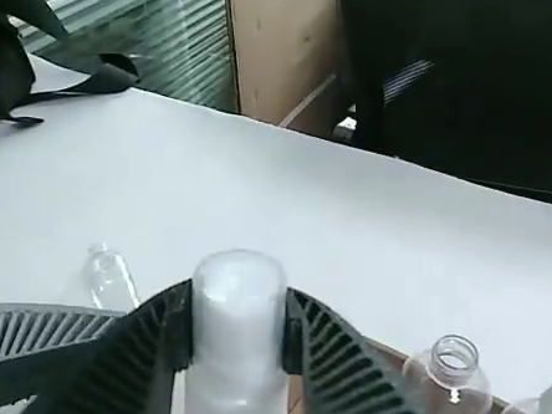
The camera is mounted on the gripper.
**How far away from the viewer does the surface at [219, 306] sit?**
12.8 centimetres

**How far away from the viewer does the surface at [194, 229] sit?**
50.2 centimetres

**How far away from the viewer does the surface at [371, 294] sit?**
43.7 centimetres

**How far away from the viewer does the surface at [39, 117] sit?**
67.2 centimetres

**How far away from the viewer does the surface at [364, 381] sit?**
10.6 centimetres

**How far away from the viewer does the surface at [296, 233] sit?**
49.7 centimetres

